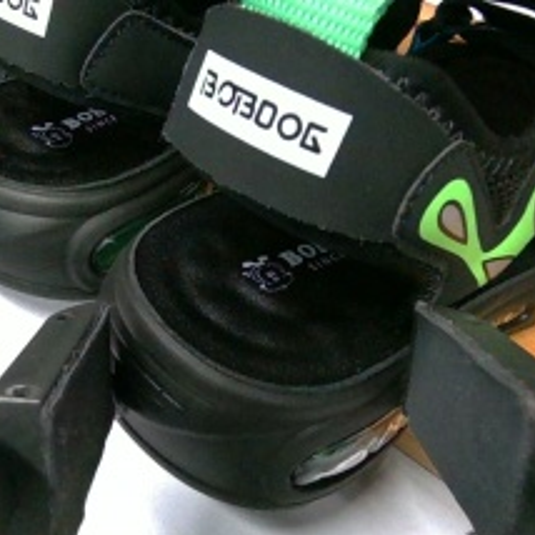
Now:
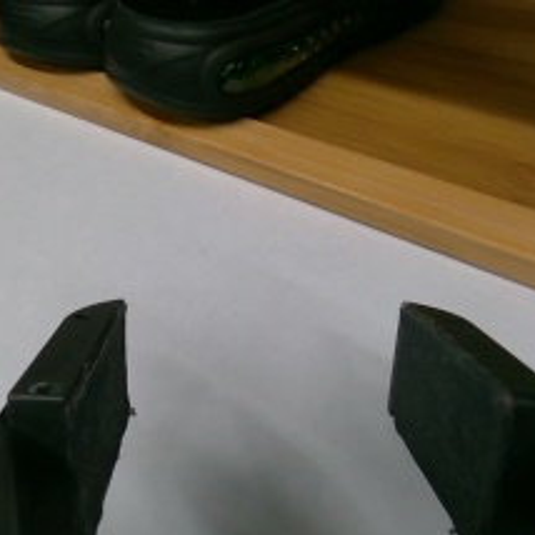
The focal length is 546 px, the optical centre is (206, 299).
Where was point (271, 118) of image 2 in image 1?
hidden
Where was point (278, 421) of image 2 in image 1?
out of view
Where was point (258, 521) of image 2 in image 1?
out of view
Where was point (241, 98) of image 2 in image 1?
hidden
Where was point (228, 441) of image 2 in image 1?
out of view
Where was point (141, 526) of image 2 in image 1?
out of view
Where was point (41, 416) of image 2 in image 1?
on the gripper
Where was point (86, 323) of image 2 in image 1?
on the gripper
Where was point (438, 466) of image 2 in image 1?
on the gripper
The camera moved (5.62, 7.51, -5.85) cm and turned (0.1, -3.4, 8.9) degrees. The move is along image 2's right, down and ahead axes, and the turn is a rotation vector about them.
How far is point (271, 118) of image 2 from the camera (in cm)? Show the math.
Same point in image 1: hidden, so can't triangulate
Depth by eye ≈ 20.4 cm
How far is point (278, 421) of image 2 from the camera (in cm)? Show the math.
Same point in image 1: out of view, so can't triangulate
Depth by eye ≈ 13.3 cm
